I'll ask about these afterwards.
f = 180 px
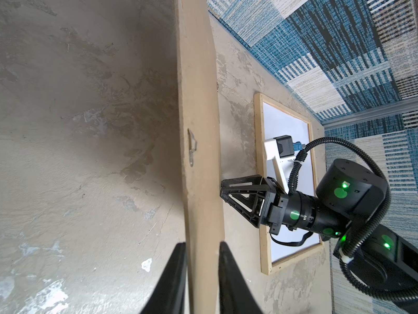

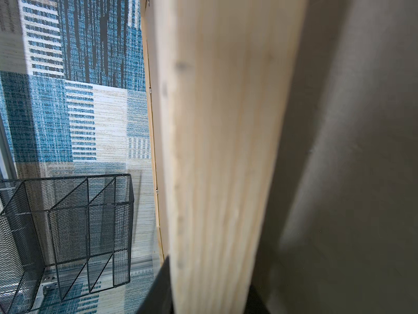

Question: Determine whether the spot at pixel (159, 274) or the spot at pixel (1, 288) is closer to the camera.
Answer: The spot at pixel (159, 274)

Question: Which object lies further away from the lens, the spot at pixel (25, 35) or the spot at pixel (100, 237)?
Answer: The spot at pixel (100, 237)

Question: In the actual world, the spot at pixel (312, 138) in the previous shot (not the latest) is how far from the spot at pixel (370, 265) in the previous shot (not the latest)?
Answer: ~52.4 centimeters

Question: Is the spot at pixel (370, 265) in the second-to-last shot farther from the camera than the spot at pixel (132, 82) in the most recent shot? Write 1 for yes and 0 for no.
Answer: 0

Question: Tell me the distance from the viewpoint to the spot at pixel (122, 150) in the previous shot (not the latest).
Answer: ~27.0 centimeters

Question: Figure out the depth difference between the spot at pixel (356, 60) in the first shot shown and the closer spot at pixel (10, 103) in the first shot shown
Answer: ~34.6 centimeters

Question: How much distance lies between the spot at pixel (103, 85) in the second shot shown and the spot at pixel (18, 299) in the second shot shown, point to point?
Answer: ~60.7 centimeters

